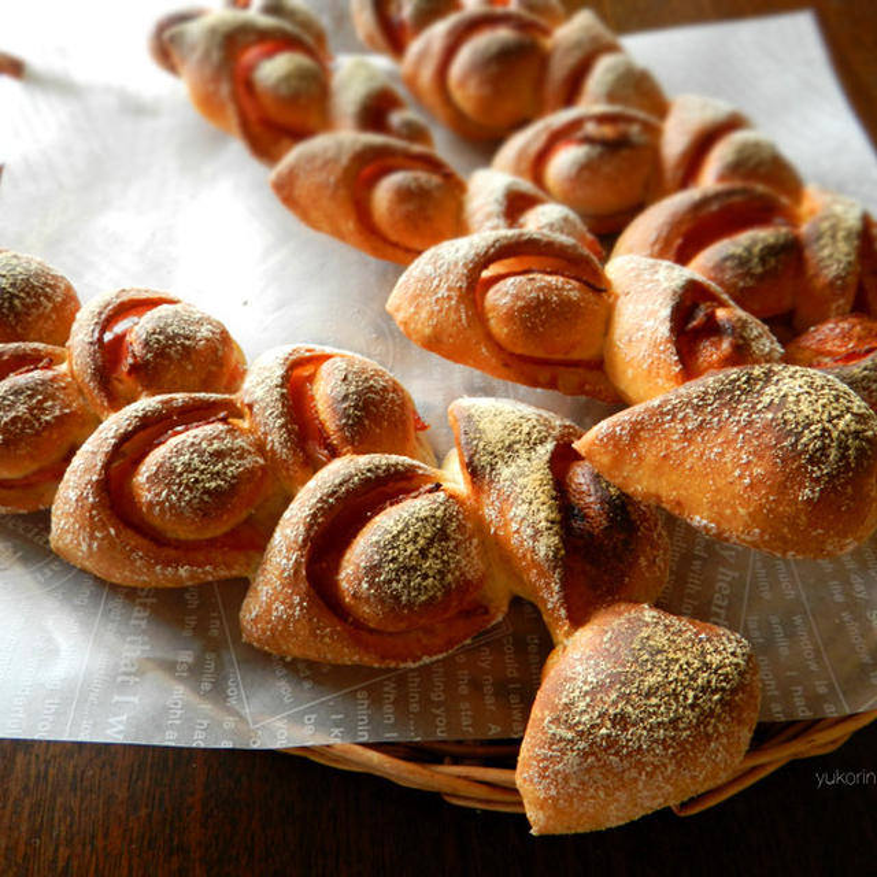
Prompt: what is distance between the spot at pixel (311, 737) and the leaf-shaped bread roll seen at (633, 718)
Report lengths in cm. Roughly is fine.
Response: 6

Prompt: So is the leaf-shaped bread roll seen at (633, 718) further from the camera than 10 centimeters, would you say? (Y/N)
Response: Y

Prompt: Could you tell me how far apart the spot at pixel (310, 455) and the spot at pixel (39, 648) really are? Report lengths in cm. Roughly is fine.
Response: 7

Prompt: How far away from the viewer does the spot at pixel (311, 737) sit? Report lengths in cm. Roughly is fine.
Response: 27

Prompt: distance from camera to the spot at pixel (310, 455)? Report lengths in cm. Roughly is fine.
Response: 28

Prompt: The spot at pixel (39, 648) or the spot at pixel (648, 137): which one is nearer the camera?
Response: spot at pixel (39, 648)

